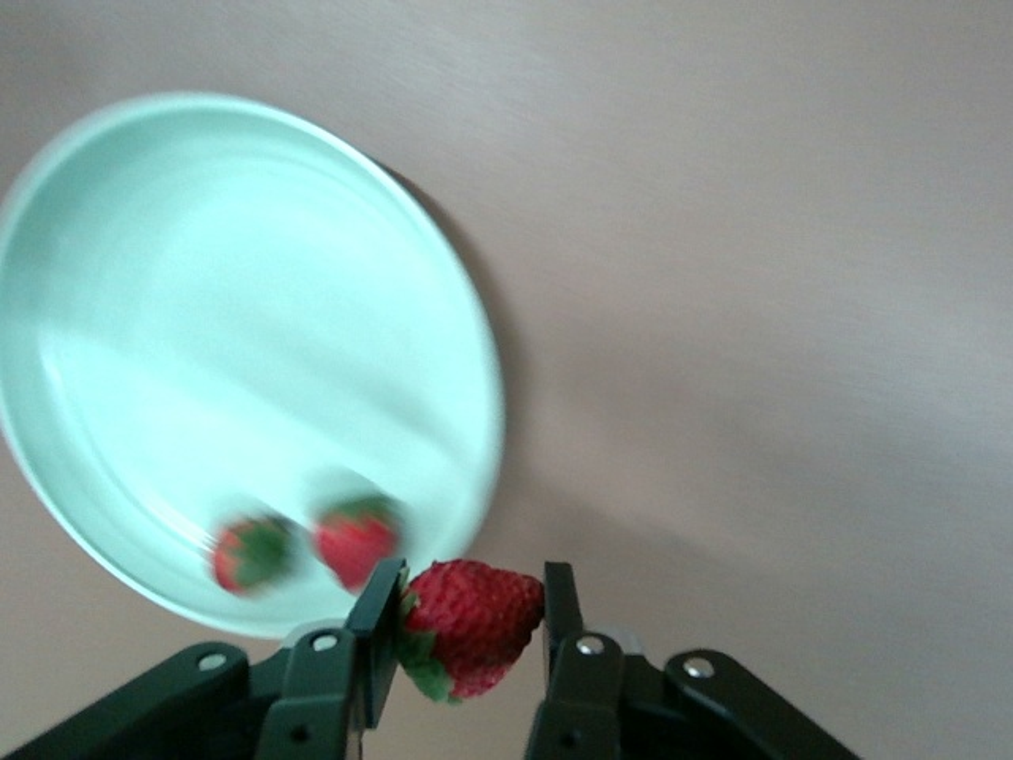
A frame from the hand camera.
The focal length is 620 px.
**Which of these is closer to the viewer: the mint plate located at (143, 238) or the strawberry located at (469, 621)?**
The strawberry

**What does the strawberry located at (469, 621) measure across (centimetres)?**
Approx. 3 centimetres

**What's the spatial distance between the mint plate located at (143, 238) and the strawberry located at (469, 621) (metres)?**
Approx. 0.20 metres

